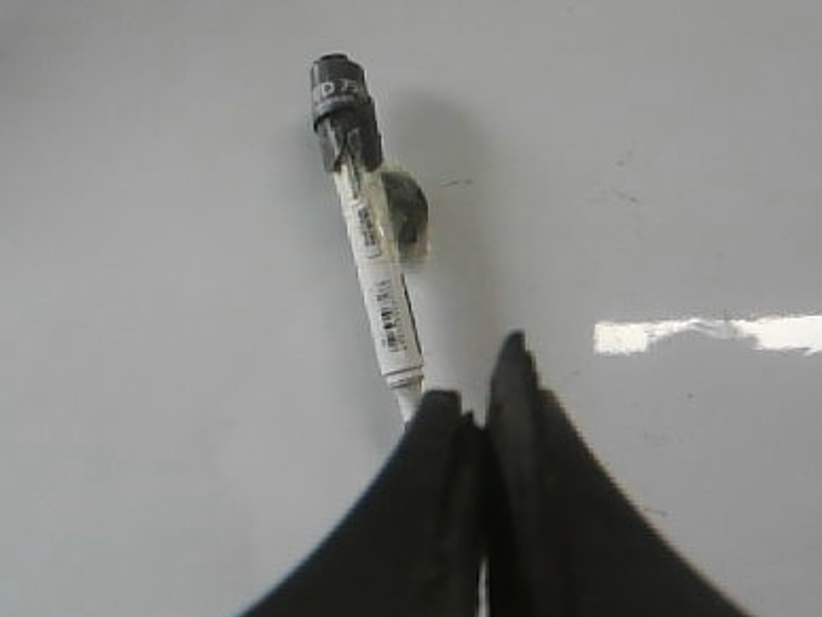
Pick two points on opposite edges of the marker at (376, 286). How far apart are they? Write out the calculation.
True size ≈ 12.4 cm
Edge pixels: (332, 56), (401, 412)
Size in pixels = √((401 - 332)² + (412 - 56)²) = 363 px
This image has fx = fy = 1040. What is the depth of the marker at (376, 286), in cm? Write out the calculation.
Distance from the camera = focal length · true size / size in pixels = 1040 · 12.4 / 363 = 35.5 cm
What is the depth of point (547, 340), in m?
0.36
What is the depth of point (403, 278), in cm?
35.6
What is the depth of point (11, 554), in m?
0.36
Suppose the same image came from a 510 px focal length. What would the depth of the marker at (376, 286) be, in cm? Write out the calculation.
Distance from the camera = focal length · true size / size in pixels = 510 · 12.4 / 363 = 17.4 cm
